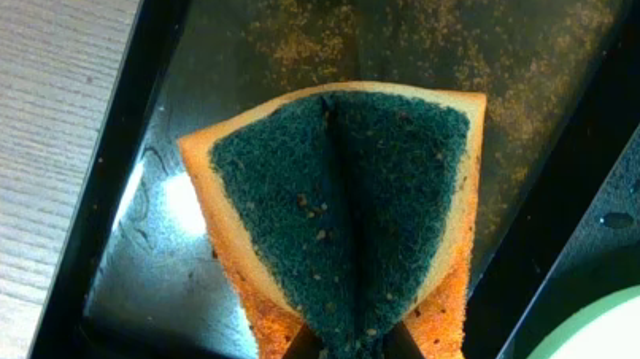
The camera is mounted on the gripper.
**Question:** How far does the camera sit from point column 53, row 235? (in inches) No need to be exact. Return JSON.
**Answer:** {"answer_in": 10}

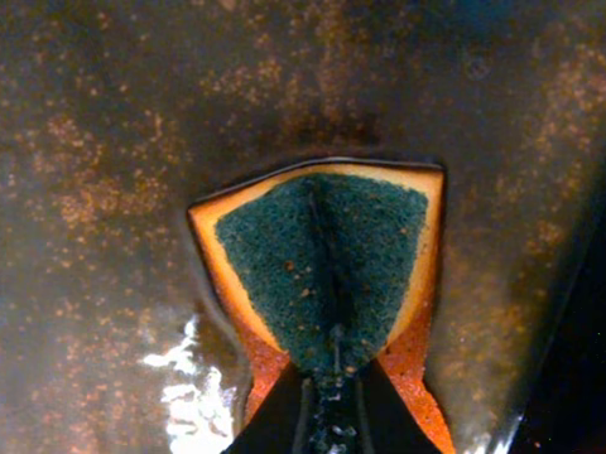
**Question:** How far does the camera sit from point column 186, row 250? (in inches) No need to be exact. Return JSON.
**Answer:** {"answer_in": 4}

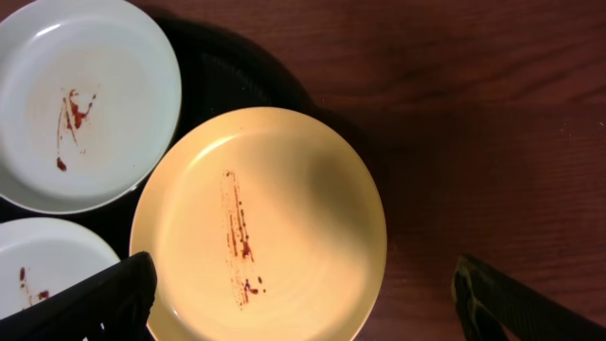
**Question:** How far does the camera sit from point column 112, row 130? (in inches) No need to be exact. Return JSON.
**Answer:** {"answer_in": 10}

